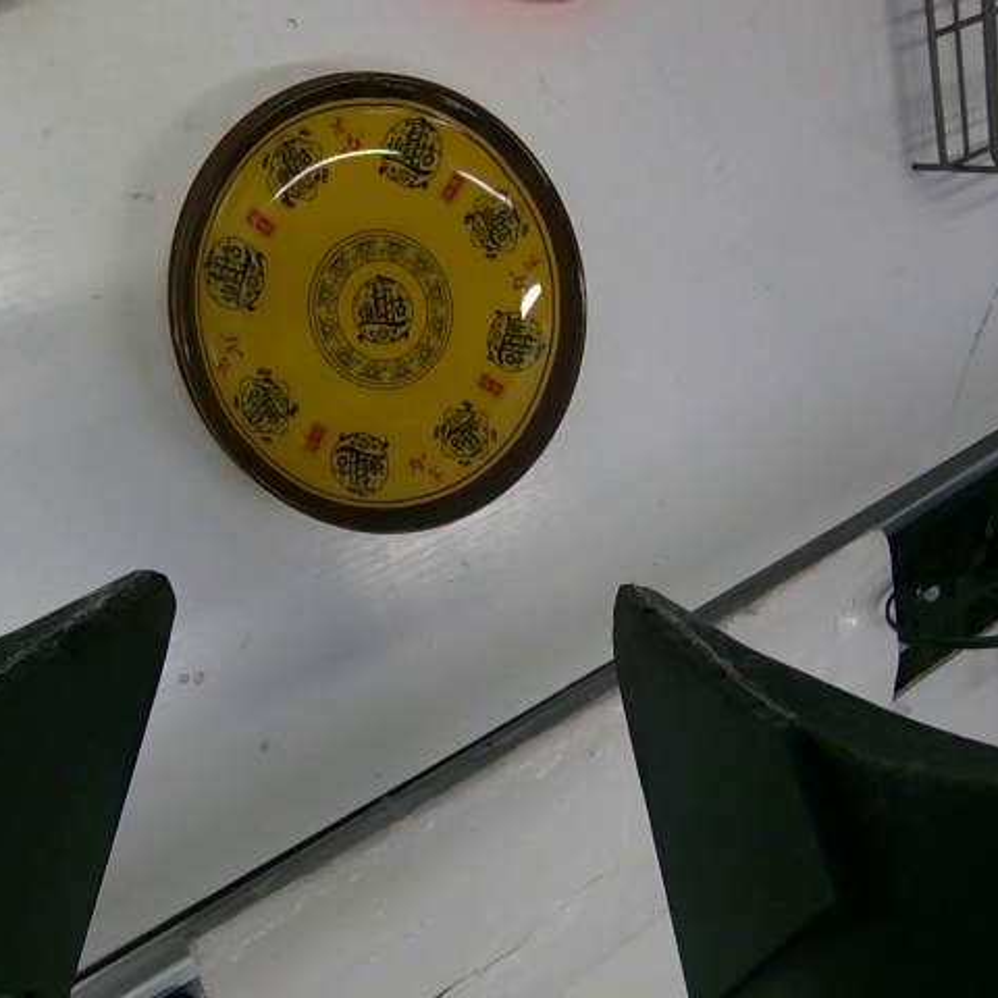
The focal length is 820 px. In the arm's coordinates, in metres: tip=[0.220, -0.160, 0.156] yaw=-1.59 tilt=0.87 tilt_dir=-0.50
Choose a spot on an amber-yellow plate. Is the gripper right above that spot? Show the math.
Amber-yellow plate: pixel (381, 300)
Where the gripper would land: (201, 502)
Offset right in the picture ≈ 0.062 m
Offset up in the picture ≈ 0.068 m
Picture right, in the arm's axes = (cos(yaw), sin(yaw)) = (cos(-1.59), sin(-1.59)) = (-0.019, -1.000)
Picture up, in the arm's axes = (-sin(yaw), cos(yaw)) = (1.000, -0.019)
Move = offset right × picture right + offset up × picture up = 0.062 × (-0.019, -1.000) + 0.068 × (1.000, -0.019) = (0.067, -0.063) m
Goal = tip + move = (0.220, -0.160) + (0.067, -0.063) = (0.287, -0.223) m
Distance to move = √(0.067² + (-0.063)²) = 0.092 m
Lined up (within 0.02 m)? 0.092 ≥ 0.02, so no
